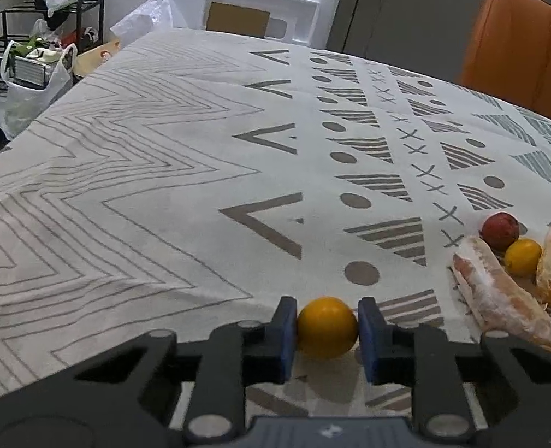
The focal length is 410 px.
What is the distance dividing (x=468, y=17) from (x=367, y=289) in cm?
167.0

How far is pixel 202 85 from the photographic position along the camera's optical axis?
0.321m

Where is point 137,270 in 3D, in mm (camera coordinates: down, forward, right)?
(21, 176, -63)

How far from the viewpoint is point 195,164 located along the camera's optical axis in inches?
9.38

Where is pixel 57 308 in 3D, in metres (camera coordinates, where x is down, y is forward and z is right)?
(0.036, 0.154, -0.095)

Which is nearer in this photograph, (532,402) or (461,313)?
(532,402)

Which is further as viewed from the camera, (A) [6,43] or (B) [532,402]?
(A) [6,43]

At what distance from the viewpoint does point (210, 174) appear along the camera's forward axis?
232 millimetres

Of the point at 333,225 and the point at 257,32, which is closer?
the point at 333,225

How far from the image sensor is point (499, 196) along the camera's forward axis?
0.897ft

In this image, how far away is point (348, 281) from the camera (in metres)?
0.196

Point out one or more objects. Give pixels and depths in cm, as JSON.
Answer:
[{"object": "patterned tablecloth", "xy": [143, 195], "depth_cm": 21.0}, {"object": "orange chair", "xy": [546, 59], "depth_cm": 63.8}, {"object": "shoe rack", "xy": [34, 27], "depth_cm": 136.8}]

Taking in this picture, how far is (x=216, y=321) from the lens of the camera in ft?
0.543

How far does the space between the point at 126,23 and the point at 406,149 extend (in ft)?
4.668

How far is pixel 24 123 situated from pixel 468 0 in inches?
73.27

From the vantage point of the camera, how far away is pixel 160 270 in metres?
0.178

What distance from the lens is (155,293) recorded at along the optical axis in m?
0.169

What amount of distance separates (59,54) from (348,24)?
115.0cm
